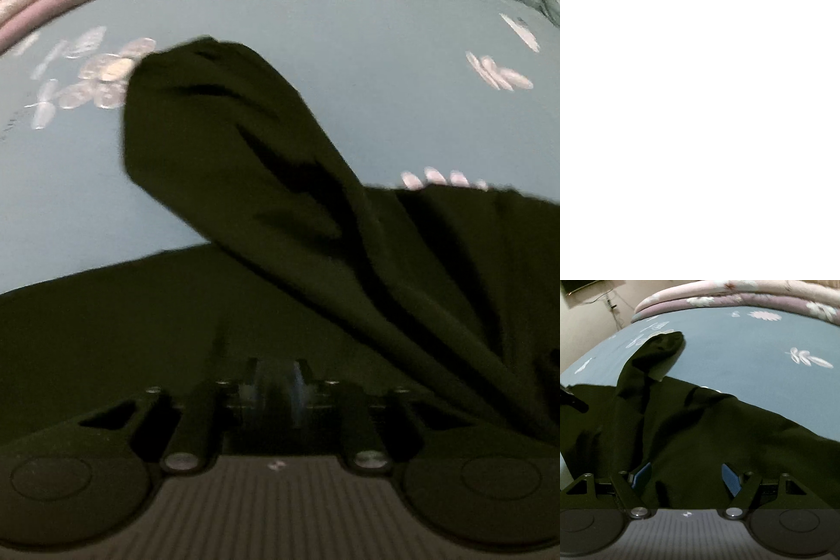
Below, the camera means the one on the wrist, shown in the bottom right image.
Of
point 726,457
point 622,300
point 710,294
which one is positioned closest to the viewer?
point 726,457

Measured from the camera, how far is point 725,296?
73.9 centimetres

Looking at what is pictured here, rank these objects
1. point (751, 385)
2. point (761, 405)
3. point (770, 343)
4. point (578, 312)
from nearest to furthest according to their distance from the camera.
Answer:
point (761, 405) < point (751, 385) < point (770, 343) < point (578, 312)

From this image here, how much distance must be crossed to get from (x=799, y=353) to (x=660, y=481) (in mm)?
404

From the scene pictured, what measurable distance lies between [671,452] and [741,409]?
0.354 feet

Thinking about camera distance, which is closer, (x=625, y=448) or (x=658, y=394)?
(x=625, y=448)

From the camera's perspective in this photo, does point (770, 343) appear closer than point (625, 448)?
No

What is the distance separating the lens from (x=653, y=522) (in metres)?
0.049

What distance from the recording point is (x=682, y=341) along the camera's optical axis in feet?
1.526

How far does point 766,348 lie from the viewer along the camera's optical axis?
0.352 m

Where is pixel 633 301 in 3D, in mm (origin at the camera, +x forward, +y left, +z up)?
(1513, 798, 1527)

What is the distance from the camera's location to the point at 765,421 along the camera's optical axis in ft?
0.620

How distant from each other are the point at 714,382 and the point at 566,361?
5.574 feet

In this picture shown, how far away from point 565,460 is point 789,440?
1.305ft

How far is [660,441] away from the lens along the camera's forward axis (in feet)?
0.692

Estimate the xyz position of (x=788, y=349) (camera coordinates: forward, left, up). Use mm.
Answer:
(337, -225, 180)

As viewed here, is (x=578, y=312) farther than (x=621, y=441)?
Yes

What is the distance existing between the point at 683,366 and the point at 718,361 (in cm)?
8.2

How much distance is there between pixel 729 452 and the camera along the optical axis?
0.182m

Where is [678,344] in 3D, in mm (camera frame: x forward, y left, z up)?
(444, 61, 227)

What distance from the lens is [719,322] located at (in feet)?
1.800

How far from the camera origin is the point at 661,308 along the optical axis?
980mm

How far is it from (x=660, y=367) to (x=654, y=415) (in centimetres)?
20.0
